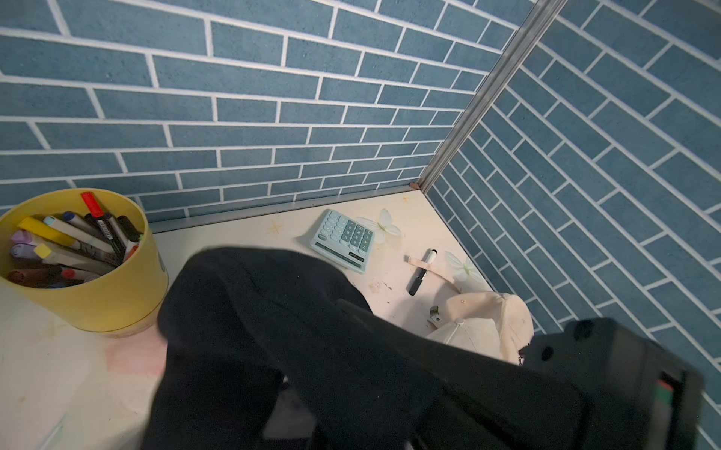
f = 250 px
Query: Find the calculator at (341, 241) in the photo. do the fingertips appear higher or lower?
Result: lower
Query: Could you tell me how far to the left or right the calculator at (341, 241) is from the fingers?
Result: left 2.2 cm
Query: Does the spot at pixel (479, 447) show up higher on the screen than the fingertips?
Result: no
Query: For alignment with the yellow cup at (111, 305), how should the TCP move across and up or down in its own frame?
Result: left 26.1 cm / down 9.2 cm
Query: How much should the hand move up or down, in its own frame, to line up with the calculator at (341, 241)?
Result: down 15.1 cm
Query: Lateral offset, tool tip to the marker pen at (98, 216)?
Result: left 29.2 cm
